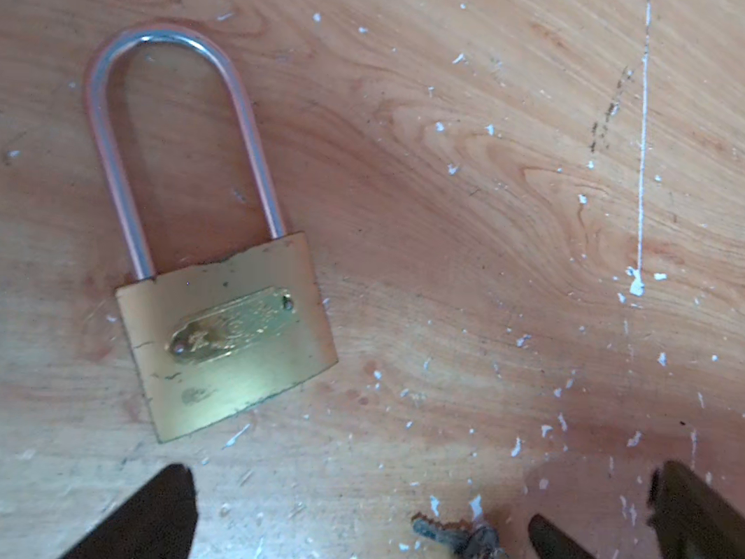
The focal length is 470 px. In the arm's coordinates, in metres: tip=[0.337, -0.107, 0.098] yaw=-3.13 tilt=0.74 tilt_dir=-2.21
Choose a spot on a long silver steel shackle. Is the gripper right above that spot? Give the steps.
Long silver steel shackle: pixel (160, 31)
Where the gripper would land: (299, 392)
Offset right in the picture ~ -0.050 m
Offset up in the picture ~ 0.112 m
Picture right, in the arm's axes = (cos(yaw), sin(yaw)) = (cos(-3.13), sin(-3.13)) = (-1.000, -0.012)
Picture up, in the arm's axes = (-sin(yaw), cos(yaw)) = (0.012, -1.000)
Move = offset right * picture right + offset up * picture up = -0.050 * (-1.000, -0.012) + 0.112 * (0.012, -1.000) = (0.051, -0.111) m
Target = tip + move = (0.337, -0.107) + (0.051, -0.111) = (0.388, -0.218) m
Length of the move = sqrt(0.051**2 + (-0.111)**2) = 0.122 m
Lined up (within 0.02 m)? 0.122 >= 0.02, so no
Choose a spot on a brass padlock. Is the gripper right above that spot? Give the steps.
Brass padlock: pixel (225, 326)
Where the gripper would land: (299, 392)
Offset right in the picture ~ -0.028 m
Offset up in the picture ~ 0.025 m
Picture right, in the arm's axes = (cos(yaw), sin(yaw)) = (cos(-3.13), sin(-3.13)) = (-1.000, -0.012)
Picture up, in the arm's axes = (-sin(yaw), cos(yaw)) = (0.012, -1.000)
Move = offset right * picture right + offset up * picture up = -0.028 * (-1.000, -0.012) + 0.025 * (0.012, -1.000) = (0.028, -0.025) m
Target = tip + move = (0.337, -0.107) + (0.028, -0.025) = (0.365, -0.132) m
Length of the move = sqrt(0.028**2 + (-0.025)**2) = 0.038 m
Lined up (within 0.02 m)? 0.038 >= 0.02, so no
